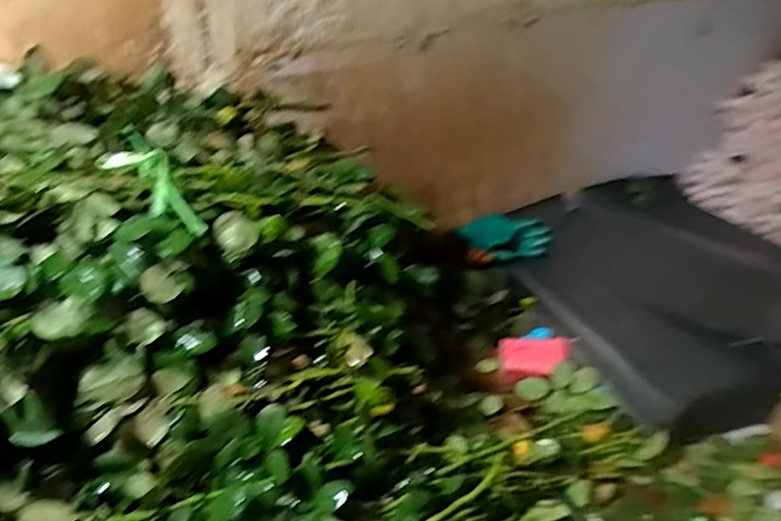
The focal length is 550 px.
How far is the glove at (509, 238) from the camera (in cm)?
118.8
